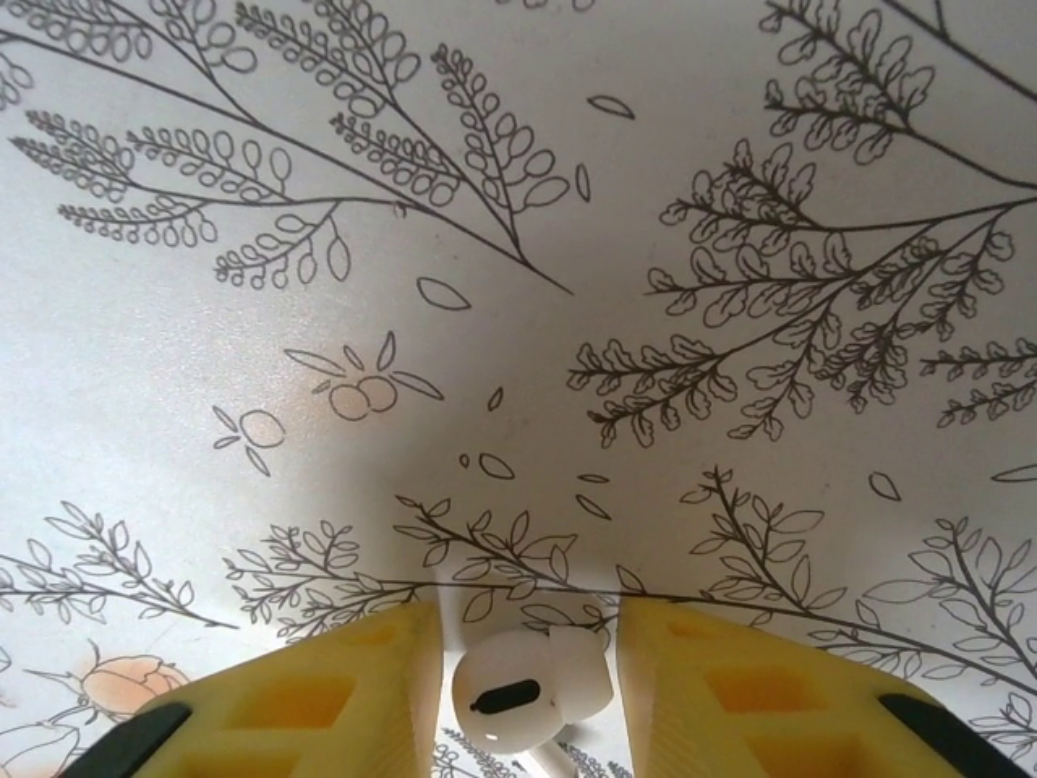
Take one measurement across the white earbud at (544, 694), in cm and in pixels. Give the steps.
Actual span ≈ 2.0 cm
Endpoints: (463, 656), (591, 716)
Span in pixels = √((591 − 463)² + (716 − 656)²) = 141 px
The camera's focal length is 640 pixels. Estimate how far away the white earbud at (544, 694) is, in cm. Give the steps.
Distance = focal length × actual span ÷ span in pixels = 640 × 2.0 ÷ 141 = 9.1 cm
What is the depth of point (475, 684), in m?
0.086
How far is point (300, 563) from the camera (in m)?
0.091
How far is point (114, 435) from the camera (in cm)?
8.4
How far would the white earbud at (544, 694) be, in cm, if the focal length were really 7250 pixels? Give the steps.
Distance = focal length × actual span ÷ span in pixels = 7250 × 2.0 ÷ 141 = 102.8 cm
